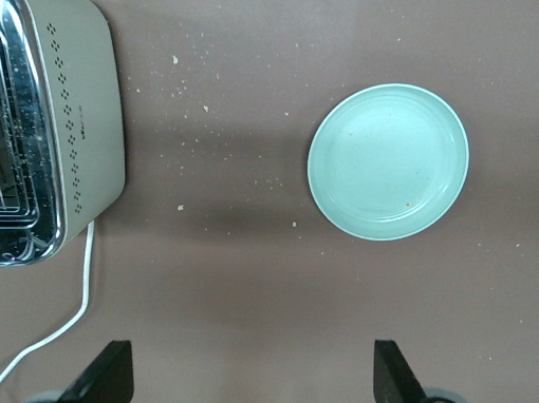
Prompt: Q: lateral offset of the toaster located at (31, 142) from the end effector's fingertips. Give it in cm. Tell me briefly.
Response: Laterally, the toaster located at (31, 142) lies away from the gripper tips by 19.0 cm left.

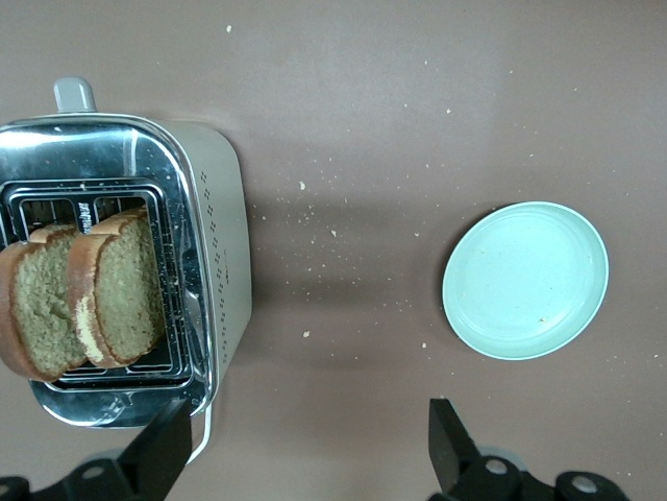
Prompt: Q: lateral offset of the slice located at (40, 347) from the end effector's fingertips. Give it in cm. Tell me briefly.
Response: Laterally, the slice located at (40, 347) lies away from the gripper tips by 19.2 cm left.

